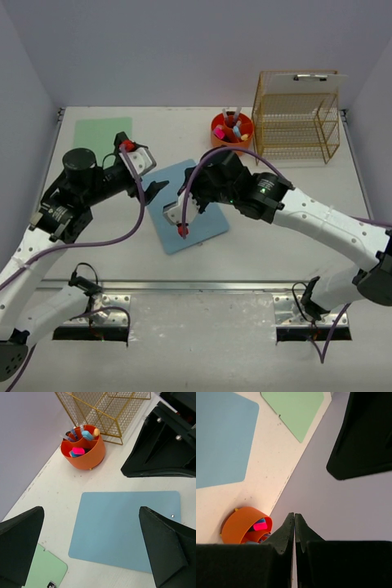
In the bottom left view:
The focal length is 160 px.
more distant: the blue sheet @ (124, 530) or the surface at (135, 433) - the surface at (135, 433)
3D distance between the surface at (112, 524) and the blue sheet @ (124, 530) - 44 mm
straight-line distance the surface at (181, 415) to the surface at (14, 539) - 166 mm
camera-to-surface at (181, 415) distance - 142 mm
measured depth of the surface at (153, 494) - 472 mm
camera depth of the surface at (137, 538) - 432 mm
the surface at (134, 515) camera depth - 464 mm
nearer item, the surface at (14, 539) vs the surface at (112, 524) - the surface at (14, 539)
